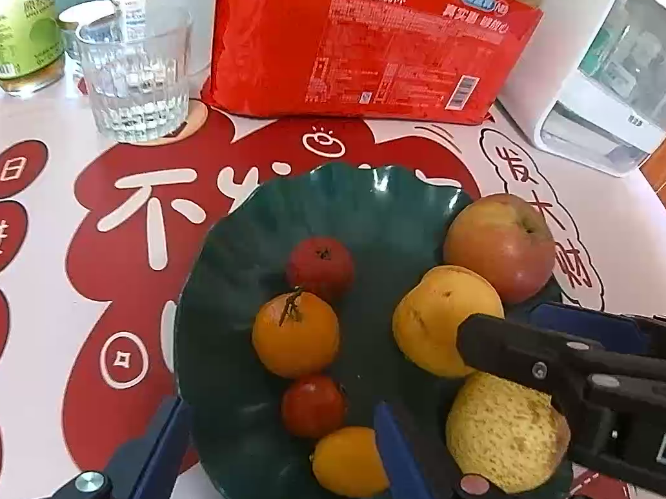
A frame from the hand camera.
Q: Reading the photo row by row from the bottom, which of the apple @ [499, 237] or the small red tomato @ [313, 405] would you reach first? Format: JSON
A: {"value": "the small red tomato"}
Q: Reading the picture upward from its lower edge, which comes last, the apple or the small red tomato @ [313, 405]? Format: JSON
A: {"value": "the apple"}
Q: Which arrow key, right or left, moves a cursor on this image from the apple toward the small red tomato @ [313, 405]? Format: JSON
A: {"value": "left"}
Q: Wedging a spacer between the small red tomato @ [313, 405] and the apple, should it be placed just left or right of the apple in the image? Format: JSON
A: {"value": "left"}
